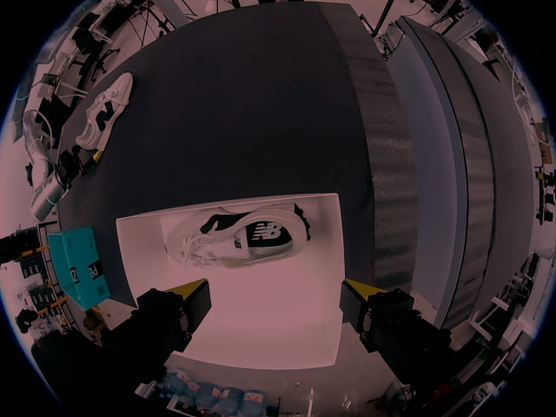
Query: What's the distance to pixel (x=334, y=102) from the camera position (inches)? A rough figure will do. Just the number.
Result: 13
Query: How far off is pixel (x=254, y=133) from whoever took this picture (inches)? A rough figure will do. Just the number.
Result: 14
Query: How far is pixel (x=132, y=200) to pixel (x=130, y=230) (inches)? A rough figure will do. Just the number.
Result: 7
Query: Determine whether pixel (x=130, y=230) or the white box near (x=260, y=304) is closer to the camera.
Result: pixel (x=130, y=230)
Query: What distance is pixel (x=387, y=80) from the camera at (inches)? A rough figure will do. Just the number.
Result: 12
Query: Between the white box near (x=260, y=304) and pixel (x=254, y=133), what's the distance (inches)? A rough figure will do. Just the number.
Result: 15
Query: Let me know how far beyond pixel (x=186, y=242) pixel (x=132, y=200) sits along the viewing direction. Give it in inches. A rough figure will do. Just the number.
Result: 3
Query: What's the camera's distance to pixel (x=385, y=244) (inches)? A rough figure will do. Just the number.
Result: 14
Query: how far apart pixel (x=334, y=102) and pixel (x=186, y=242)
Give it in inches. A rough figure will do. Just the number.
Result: 16
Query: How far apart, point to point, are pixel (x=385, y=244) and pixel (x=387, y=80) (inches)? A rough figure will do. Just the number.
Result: 16
